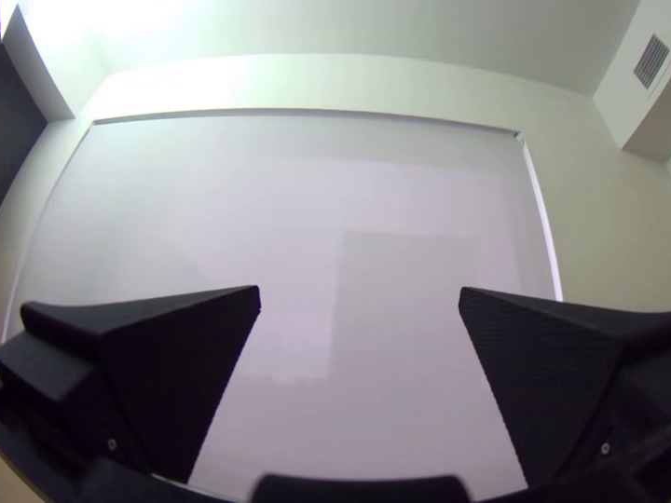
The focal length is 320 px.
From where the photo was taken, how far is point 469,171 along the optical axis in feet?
2.978

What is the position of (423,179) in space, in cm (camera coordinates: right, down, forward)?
(25.8, -21.1, 90.1)

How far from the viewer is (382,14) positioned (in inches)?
37.37

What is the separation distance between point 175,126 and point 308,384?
1019 millimetres

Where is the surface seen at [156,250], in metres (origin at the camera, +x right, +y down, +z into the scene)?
(-0.527, 0.010, 0.838)

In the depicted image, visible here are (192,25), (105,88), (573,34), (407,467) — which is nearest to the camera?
(407,467)

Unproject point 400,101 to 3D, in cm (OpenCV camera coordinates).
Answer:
(22.4, -52.7, 102.3)

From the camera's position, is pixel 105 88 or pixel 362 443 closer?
pixel 362 443

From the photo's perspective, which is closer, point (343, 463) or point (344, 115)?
point (343, 463)

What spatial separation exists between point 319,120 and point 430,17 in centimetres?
59.7

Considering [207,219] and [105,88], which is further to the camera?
[105,88]

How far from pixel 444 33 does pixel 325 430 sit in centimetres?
135.9

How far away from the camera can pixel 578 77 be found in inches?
38.41

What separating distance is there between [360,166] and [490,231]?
428 millimetres

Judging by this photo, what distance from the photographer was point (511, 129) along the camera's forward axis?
0.963m

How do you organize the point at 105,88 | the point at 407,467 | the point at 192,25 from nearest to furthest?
1. the point at 407,467
2. the point at 192,25
3. the point at 105,88

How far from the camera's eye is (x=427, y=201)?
0.868m

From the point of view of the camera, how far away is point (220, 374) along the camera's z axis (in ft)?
0.271

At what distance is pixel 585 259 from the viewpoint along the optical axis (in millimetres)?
753

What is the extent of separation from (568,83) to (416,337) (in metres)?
1.323

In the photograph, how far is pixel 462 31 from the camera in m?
0.950

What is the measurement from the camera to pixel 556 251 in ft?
2.538

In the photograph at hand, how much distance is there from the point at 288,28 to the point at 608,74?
1459 millimetres
